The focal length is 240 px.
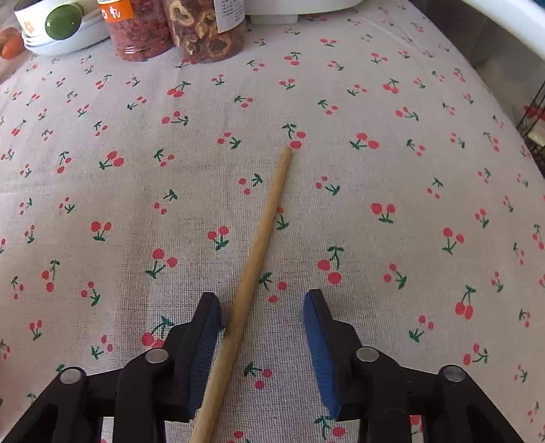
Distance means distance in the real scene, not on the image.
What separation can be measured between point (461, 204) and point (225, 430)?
6.77 inches

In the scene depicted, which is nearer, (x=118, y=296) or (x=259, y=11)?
(x=118, y=296)

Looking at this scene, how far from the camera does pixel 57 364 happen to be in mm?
105

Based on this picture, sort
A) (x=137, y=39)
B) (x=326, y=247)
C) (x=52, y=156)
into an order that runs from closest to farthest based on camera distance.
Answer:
(x=326, y=247) < (x=52, y=156) < (x=137, y=39)

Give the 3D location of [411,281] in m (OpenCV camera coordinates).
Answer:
(0.068, 0.029, 0.129)

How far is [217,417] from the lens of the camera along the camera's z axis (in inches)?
4.03

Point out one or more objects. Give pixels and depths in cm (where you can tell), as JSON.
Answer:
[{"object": "cherry-print tablecloth", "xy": [379, 152], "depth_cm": 16.0}, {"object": "bowl", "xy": [34, 19]}]

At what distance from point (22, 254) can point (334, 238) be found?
0.599ft

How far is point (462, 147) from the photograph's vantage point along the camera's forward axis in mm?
166

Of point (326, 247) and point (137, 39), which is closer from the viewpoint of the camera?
point (326, 247)

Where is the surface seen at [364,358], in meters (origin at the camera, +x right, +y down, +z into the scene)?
(0.027, 0.040, 0.075)

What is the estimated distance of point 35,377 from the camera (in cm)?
10.0

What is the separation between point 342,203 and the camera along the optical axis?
14.6 cm

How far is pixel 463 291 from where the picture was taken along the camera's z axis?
12.5 cm

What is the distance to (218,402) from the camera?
104 mm

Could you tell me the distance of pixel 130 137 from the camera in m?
0.16

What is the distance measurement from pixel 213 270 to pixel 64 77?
23.5 cm

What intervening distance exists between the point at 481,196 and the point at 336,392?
0.509ft
